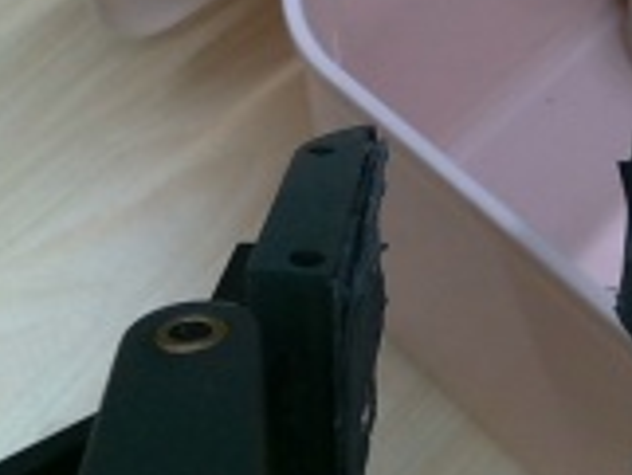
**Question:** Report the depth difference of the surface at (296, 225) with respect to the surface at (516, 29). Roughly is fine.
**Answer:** -16 cm.

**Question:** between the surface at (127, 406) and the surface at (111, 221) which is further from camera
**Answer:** The surface at (111, 221).

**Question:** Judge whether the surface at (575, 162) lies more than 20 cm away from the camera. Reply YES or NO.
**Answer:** YES.

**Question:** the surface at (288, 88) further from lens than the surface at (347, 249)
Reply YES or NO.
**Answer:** YES.

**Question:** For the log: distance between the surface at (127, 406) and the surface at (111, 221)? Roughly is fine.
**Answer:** 21 cm.

